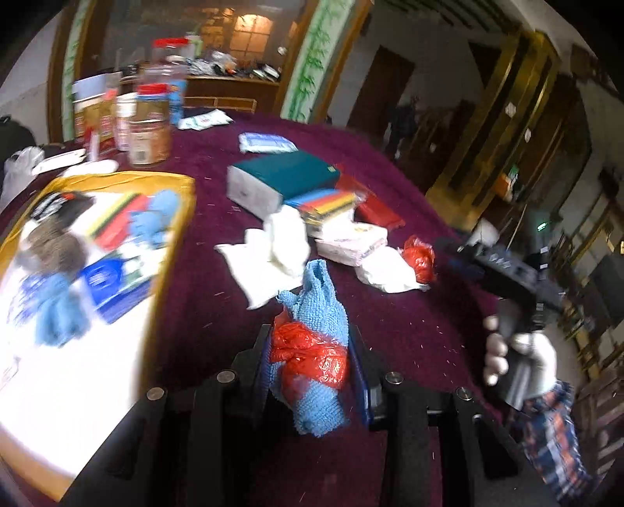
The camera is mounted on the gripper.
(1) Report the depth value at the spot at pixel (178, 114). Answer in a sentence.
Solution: The depth is 39.2cm.
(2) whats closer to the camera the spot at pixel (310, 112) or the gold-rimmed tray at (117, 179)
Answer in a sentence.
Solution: The gold-rimmed tray at (117, 179) is the nearer one.
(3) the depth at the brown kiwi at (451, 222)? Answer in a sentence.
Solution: I'd need a view that shows the brown kiwi, and this one doesn't.
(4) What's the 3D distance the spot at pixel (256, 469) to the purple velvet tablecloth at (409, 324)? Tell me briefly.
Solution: Looks like 20.6cm.
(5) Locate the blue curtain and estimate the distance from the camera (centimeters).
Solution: I can't tell, because I don't see any blue curtain.
